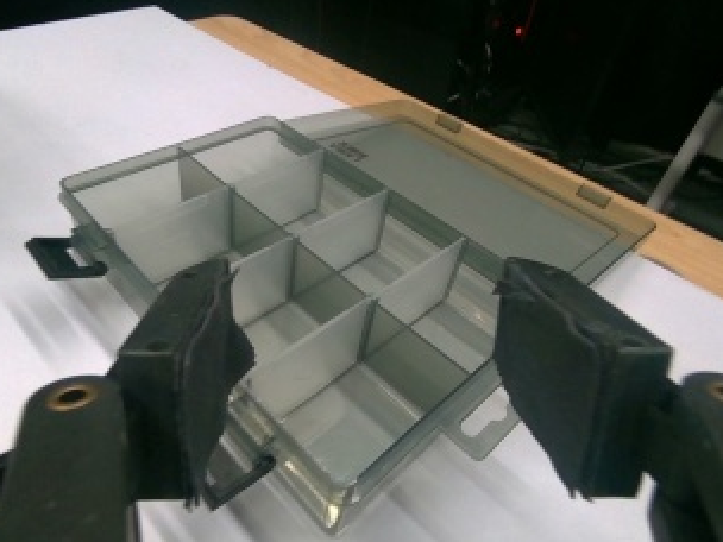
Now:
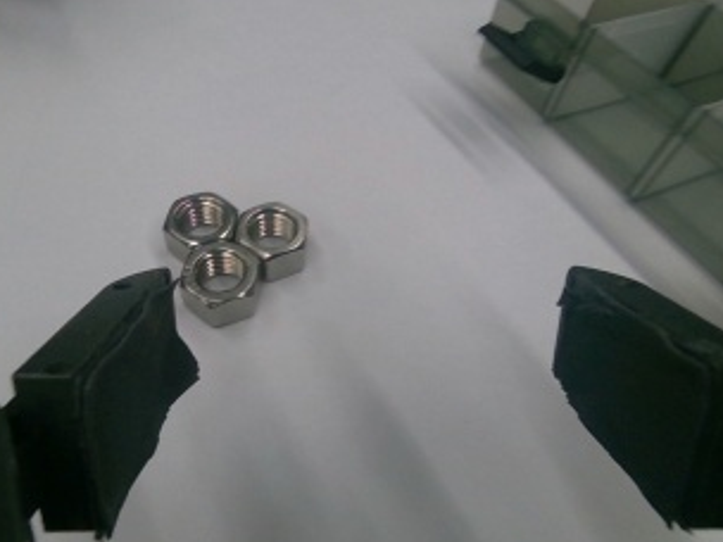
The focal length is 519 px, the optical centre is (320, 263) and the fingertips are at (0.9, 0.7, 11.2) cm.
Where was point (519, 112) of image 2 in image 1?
[105, 295]
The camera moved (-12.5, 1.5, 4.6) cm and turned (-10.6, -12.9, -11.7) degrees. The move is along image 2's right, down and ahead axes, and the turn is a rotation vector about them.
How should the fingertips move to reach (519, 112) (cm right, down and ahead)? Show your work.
Match in image 1: (105, 295)
Lens distortion: small
With the camera's turn undone = (105, 295) rotated by (10.6, 12.9, 11.7) degrees = (238, 169)
Disparity in x = 238 - 519 = -281 px
Pixels from centre = 238 - 320 = -82 px
Depth = (focal length * move right - pixels from centre * move ahead) / disparity = (519 * (-12.5) - (-82) * 4.6) / (-281) = (-6487.5 - (-377.2)) / (-281) = -6110.3 / (-281) = 21.7 cm
Right of the camera = (x - centre x) * depth / focal length = (519 - 320) * 21.7 / 519 = 8.3 cm
Down from the camera = (y - centre y) * depth / focal length = (112 - 263) * 21.7 / 519 = -6.3 cm
From the fingertips = (right, down, depth) - fingertips = (8.3, -6.3, 21.7) - (0.9, 0.7, 11.2) = (7.4, -7.0, 10.5) cm
Between the fingers? no
